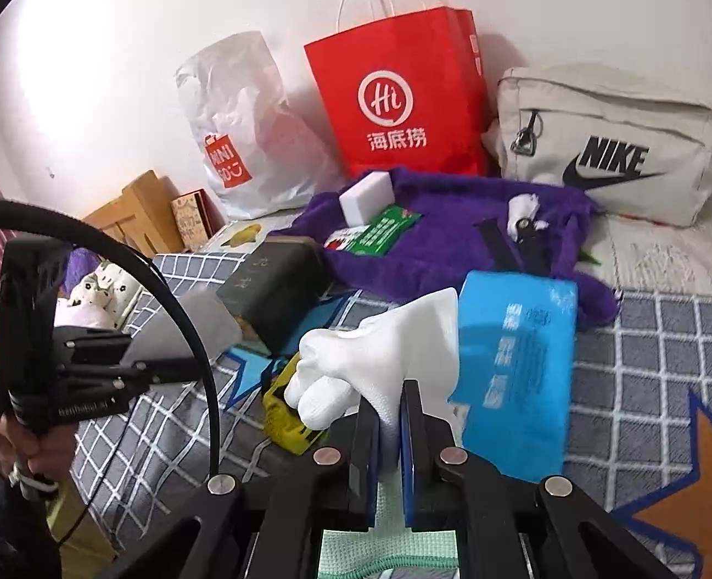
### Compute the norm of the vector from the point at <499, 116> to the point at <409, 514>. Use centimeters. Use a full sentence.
A straight line from the point at <499, 116> to the point at <409, 514> would be 47.3 cm long.

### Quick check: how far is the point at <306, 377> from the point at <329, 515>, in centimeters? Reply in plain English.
Straight-line distance, the point at <306, 377> to the point at <329, 515>: 7.9 cm.

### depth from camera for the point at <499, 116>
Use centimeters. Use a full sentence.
The point at <499, 116> appears at a camera distance of 39.0 cm.

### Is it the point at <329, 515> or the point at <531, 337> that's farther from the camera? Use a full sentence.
Seen from the camera, of the point at <329, 515> and the point at <531, 337> the further one is the point at <531, 337>.

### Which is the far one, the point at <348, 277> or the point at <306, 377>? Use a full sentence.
Comparing the point at <306, 377> and the point at <348, 277>, the more distant object is the point at <348, 277>.

